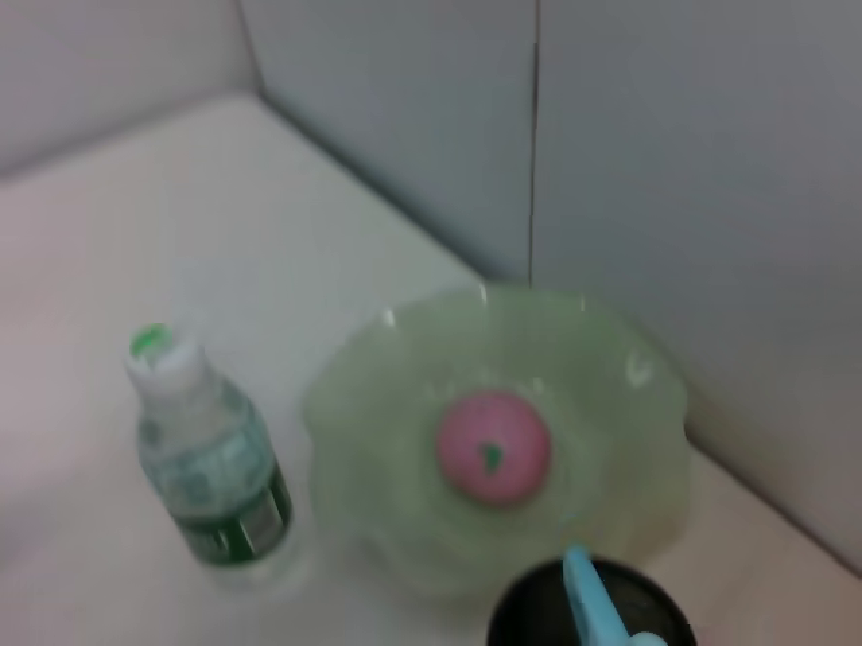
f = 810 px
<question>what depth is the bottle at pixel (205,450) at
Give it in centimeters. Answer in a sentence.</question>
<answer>From the viewpoint of this photo, the bottle at pixel (205,450) is 37.3 cm away.</answer>
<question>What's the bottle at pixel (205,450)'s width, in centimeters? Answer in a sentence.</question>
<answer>The bottle at pixel (205,450) is approximately 5.8 cm in width.</answer>
